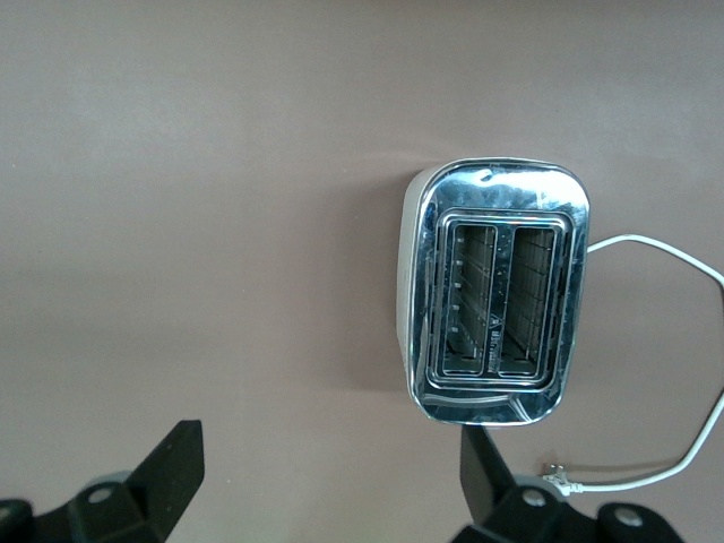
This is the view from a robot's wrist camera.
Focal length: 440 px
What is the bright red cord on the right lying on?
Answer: The cord isn't red; it's white, and it lies on a plain greyish-beige surface.
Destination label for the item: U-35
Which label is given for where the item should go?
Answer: U-35
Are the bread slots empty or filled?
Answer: The bread slots look empty.
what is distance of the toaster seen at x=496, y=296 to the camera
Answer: 15.5 in or so.
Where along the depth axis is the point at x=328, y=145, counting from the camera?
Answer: About 21.1 in from the camera.
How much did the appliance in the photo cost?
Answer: Can't tell from the photo.
